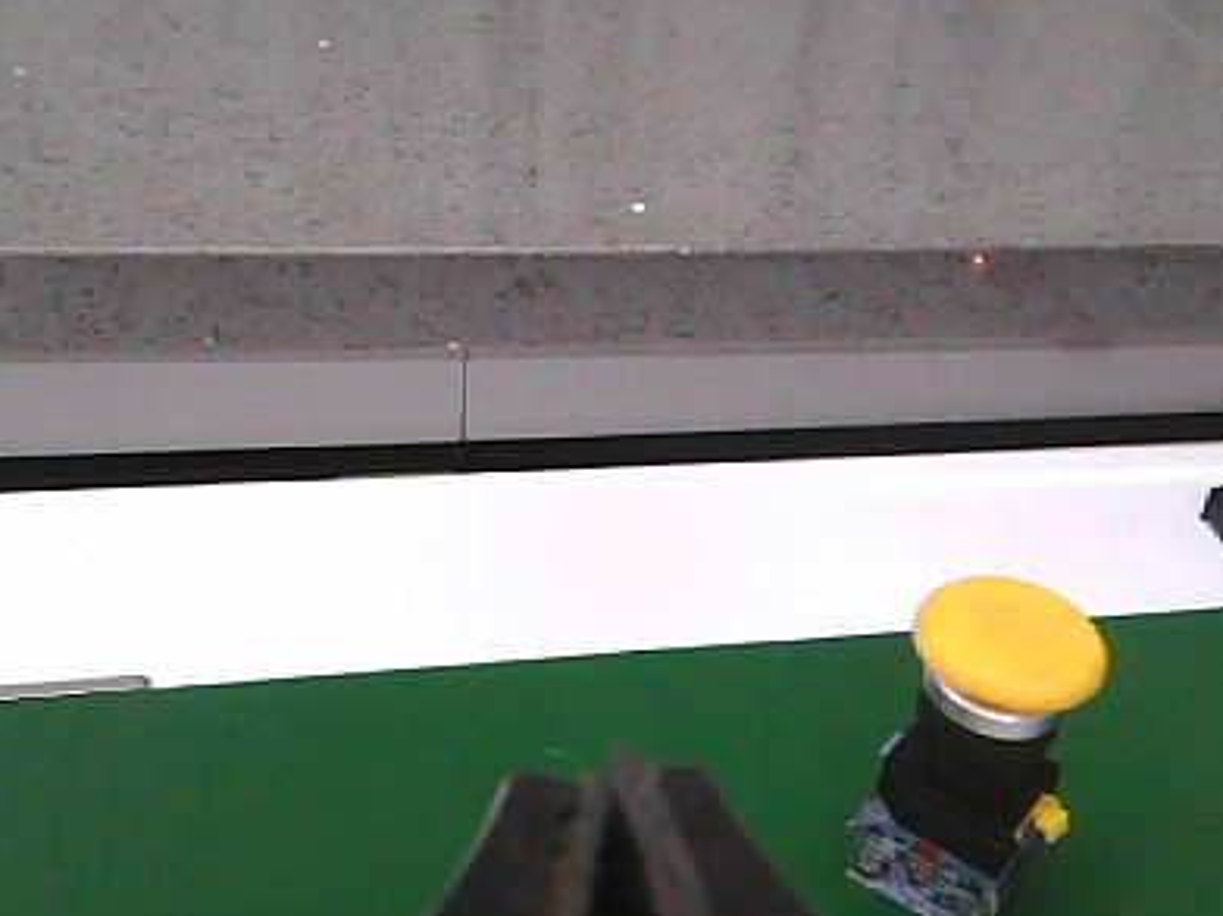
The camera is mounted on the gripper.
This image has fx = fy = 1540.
Operator: In this picture, how far from the camera is the yellow button at (x=1008, y=642)? Measure in centimetres.
Robot: 31.7 cm
Operator: Quick check: width of the yellow button at (x=1008, y=642)? Measure in centimetres.
Robot: 3.8 cm
